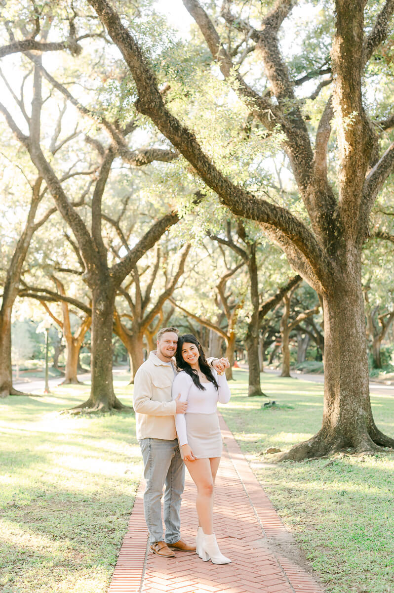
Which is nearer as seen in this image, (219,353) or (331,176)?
(331,176)

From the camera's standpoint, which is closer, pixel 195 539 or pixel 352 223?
pixel 195 539

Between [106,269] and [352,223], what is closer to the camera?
[352,223]

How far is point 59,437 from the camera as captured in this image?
1117 centimetres

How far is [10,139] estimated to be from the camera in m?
18.0

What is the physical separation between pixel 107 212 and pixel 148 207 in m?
1.97

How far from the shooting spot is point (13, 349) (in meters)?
46.5

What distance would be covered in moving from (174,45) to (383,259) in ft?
31.1

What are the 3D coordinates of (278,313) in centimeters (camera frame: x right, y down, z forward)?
(686, 144, 4628)

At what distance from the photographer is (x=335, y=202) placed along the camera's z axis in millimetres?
8922

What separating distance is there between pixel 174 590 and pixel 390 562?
178cm

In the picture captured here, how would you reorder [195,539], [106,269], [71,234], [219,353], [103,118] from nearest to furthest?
[195,539]
[103,118]
[106,269]
[71,234]
[219,353]

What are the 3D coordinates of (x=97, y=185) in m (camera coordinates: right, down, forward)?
(-2.85, -3.18, 15.63)

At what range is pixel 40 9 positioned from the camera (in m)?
10.5

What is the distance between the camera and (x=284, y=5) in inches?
387

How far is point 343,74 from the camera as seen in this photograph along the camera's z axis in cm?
796

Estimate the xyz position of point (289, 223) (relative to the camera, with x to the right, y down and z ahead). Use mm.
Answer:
(1336, -1064, 7945)

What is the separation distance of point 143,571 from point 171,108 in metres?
8.38

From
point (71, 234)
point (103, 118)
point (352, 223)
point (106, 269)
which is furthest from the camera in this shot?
point (71, 234)

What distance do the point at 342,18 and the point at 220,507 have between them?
269 inches

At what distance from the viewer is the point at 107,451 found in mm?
9445

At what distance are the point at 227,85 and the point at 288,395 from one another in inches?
568

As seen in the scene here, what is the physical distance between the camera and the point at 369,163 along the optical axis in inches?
342
